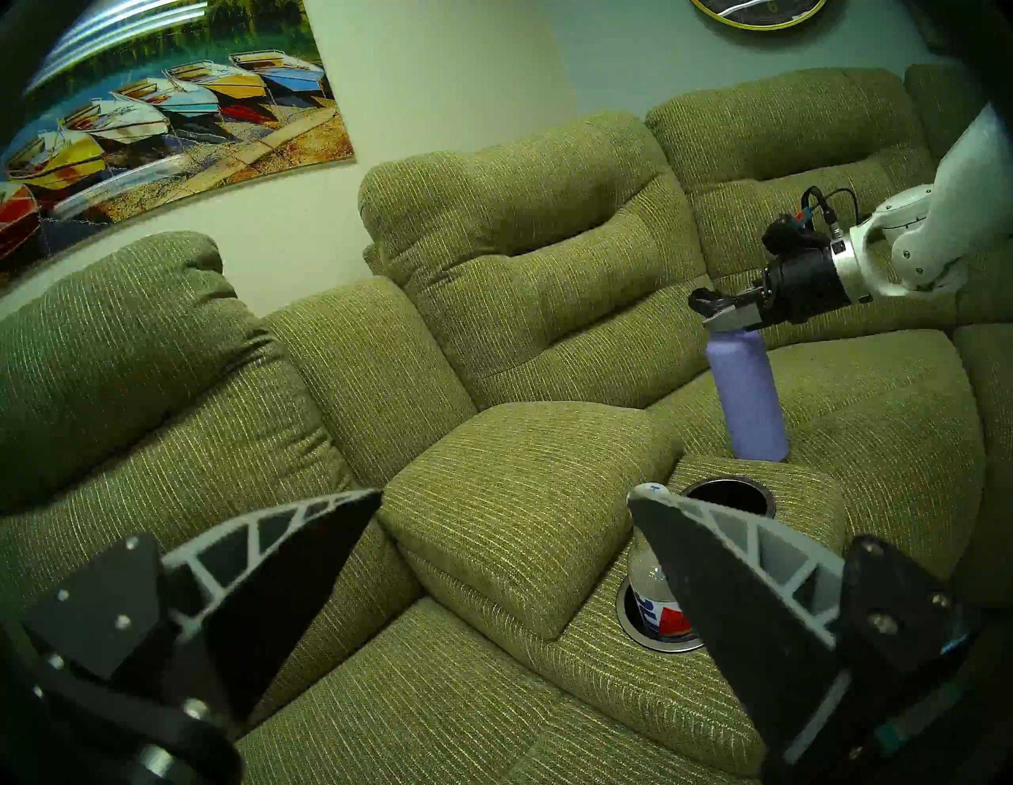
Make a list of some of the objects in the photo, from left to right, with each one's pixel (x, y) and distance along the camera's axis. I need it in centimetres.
boat picture: [230, 81]; 73.3 cm
boat picture: [293, 74]; 83.2 cm
green striped couch: [522, 351]; 76.1 cm
clear plastic bottle: [662, 617]; 29.6 cm

